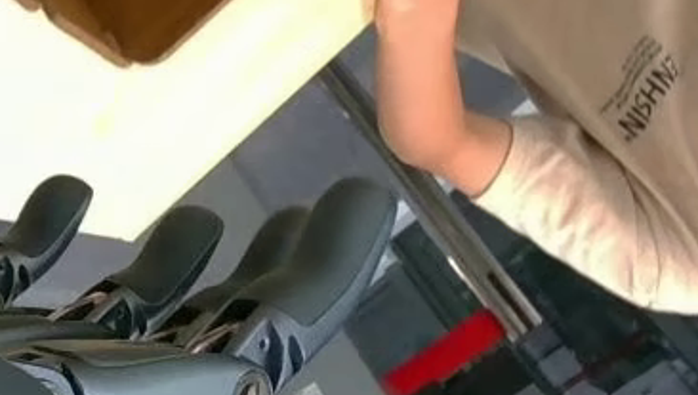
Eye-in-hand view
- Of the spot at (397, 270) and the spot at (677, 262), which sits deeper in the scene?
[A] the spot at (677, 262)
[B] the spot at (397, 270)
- B
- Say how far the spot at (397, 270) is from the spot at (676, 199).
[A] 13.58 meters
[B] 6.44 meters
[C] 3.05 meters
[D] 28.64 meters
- C
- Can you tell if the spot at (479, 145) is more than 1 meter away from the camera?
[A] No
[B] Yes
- A
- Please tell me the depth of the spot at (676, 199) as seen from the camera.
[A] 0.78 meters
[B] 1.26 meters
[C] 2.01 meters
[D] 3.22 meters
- A
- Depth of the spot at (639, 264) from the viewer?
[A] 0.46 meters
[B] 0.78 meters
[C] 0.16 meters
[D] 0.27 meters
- B
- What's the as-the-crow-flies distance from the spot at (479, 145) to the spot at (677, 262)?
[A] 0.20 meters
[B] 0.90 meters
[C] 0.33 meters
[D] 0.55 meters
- A
